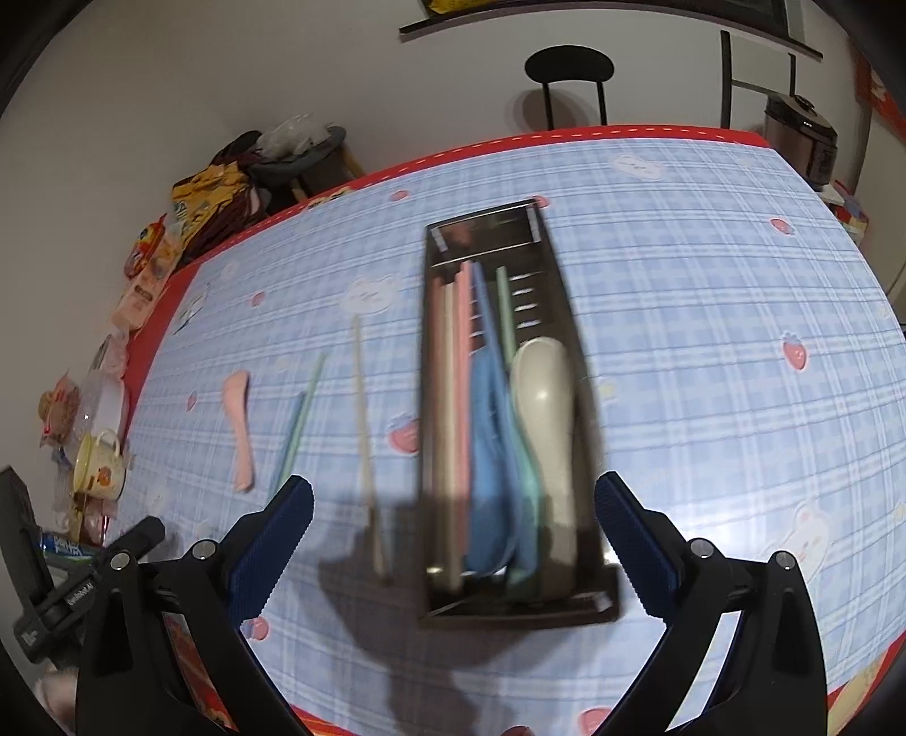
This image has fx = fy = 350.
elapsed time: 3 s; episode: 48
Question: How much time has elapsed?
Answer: The elapsed time is 3 s.

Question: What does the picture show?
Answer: A gripper is over a table with a blue checked tablecloth, where a dark tray holds colourful spoons and chopsticks and a few more utensils lie beside it.

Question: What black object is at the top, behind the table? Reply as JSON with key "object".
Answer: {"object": "chair"}

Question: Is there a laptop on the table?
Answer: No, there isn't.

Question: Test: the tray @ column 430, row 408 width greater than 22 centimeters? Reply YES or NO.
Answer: NO

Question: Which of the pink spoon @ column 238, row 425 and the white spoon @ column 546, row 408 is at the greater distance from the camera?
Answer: the pink spoon

